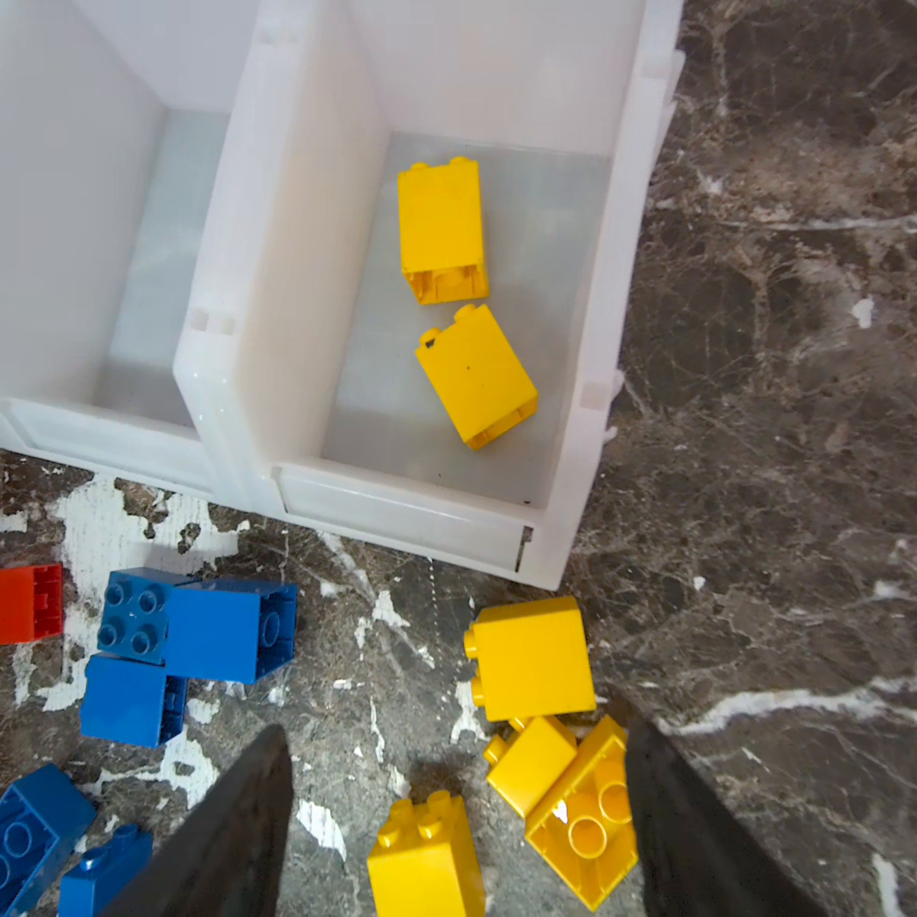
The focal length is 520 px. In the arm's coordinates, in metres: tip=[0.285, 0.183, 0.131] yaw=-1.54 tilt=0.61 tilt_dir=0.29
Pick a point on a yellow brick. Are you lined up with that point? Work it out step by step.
Yellow brick: at (441, 234)
Going straight down, the gripper lands at: (495, 643)
Error right in the image: about -0.018 m
Error up in the image: about 0.141 m
Image right, in the arm's axes = (cos(yaw), sin(yaw)) = (cos(-1.54), sin(-1.54)) = (0.031, -1.000)
Image up, in the arm's axes = (-sin(yaw), cos(yaw)) = (1.000, 0.031)
Move = error right * image right + error up * image up = -0.018 * (0.031, -1.000) + 0.141 * (1.000, 0.031) = (0.140, 0.022) m
Target = tip + move = (0.285, 0.183) + (0.140, 0.022) = (0.425, 0.205) m
Distance to move = sqrt(0.140^2 + 0.022^2) = 0.142 m
Lined up (within 0.02 m)? 0.142 >= 0.02, so no
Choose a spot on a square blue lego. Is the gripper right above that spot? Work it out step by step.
Square blue lego: at (135, 695)
Going straight down, the gripper lands at: (495, 643)
Error right in the image: about -0.156 m
Error up in the image: about -0.029 m
Image right, in the arm's axes = (cos(yaw), sin(yaw)) = (cos(-1.54), sin(-1.54)) = (0.031, -1.000)
Image up, in the arm's axes = (-sin(yaw), cos(yaw)) = (1.000, 0.031)
Move = error right * image right + error up * image up = -0.156 * (0.031, -1.000) + (-0.029) * (1.000, 0.031) = (-0.034, 0.155) m
Target = tip + move = (0.285, 0.183) + (-0.034, 0.155) = (0.251, 0.338) m
Distance to move = sqrt((-0.034)^2 + 0.155^2) = 0.159 m
Lined up (within 0.02 m)? 0.159 >= 0.02, so no
